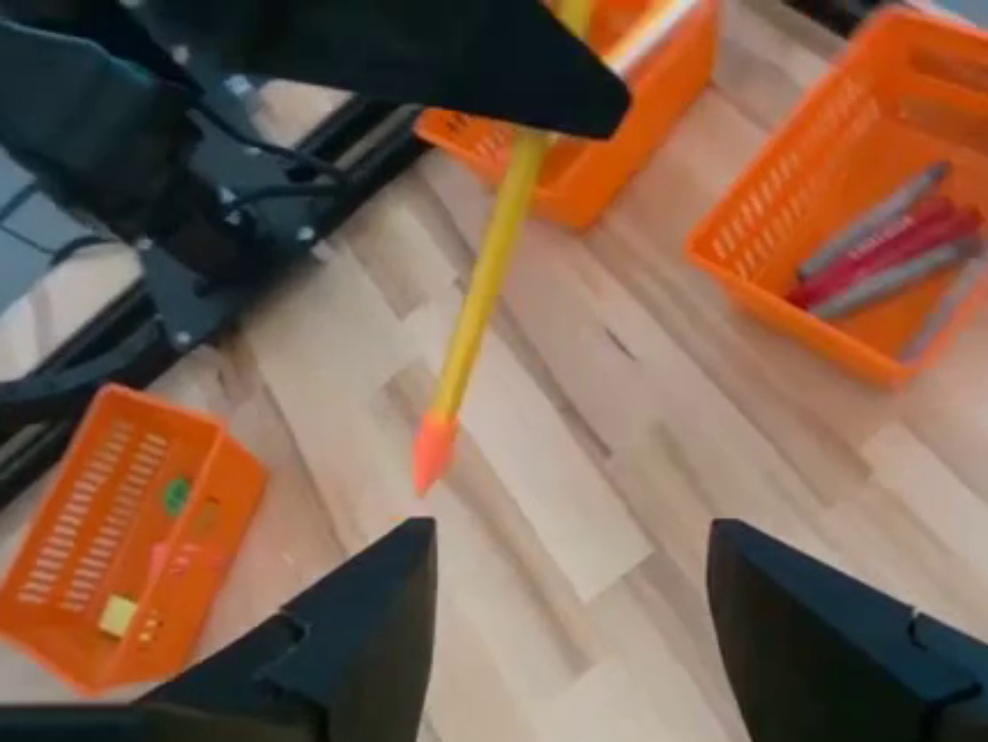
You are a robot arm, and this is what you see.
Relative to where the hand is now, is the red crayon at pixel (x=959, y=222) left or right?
right
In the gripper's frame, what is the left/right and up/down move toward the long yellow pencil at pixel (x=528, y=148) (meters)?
left by 0.007 m / up by 0.053 m
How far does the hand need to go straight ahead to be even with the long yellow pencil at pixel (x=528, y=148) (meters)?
0.083 m
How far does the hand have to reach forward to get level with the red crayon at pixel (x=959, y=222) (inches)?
10.0 in
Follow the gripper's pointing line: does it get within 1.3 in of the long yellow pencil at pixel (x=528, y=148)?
no
